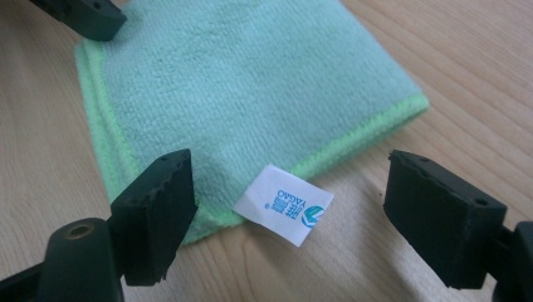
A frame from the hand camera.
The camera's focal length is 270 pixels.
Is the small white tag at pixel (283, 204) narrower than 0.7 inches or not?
no

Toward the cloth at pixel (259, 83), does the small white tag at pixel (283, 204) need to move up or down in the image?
up

